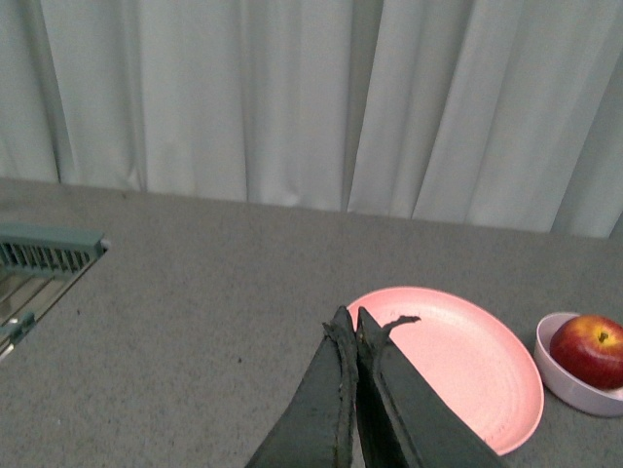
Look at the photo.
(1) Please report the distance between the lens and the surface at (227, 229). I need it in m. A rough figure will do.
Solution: 0.68m
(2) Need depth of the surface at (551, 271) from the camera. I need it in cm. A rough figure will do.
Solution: 63cm
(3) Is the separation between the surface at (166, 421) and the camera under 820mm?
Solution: yes
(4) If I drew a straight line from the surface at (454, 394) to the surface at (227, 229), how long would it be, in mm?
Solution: 442mm
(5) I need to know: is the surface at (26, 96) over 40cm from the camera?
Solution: yes
